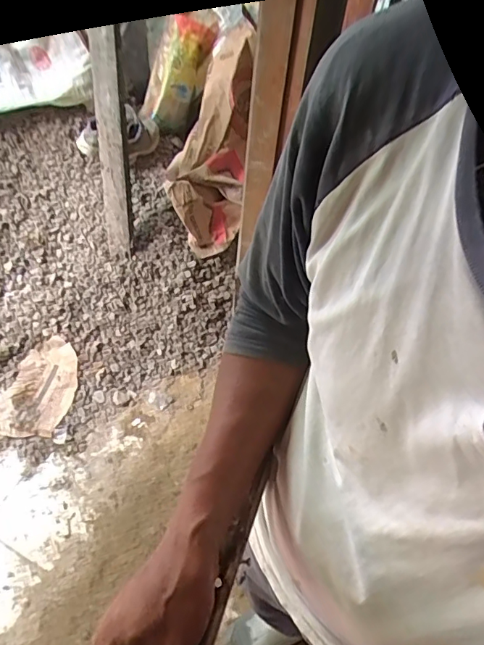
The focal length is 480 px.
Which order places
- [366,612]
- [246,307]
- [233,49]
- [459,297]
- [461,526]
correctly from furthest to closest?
1. [233,49]
2. [246,307]
3. [366,612]
4. [461,526]
5. [459,297]

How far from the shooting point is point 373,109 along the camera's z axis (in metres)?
0.25

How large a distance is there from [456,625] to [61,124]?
166.6cm

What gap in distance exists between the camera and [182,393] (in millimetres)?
1611

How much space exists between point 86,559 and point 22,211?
1148 millimetres

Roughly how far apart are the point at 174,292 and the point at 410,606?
1.39 meters

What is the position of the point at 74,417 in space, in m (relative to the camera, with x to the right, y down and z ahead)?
(-0.534, 0.303, 1.543)

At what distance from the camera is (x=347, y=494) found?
0.35 m

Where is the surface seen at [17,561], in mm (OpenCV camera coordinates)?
(-607, 646, 1305)

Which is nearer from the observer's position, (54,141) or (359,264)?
(359,264)

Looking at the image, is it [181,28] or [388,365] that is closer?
[388,365]

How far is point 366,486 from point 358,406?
0.07 metres

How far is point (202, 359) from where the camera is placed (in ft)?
5.38

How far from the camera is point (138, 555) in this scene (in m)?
1.30

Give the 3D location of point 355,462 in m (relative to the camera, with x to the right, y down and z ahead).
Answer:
(0.078, 0.097, 0.333)

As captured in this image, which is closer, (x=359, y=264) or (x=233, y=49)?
(x=359, y=264)

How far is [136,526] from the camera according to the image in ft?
4.45

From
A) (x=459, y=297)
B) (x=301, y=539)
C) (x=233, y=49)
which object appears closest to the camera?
(x=459, y=297)

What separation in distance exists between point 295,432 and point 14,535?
4.045ft

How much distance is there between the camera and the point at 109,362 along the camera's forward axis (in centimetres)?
164.3

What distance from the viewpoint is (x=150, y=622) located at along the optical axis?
0.34m

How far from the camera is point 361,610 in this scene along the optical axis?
0.36 m

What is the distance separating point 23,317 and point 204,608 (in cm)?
149.3
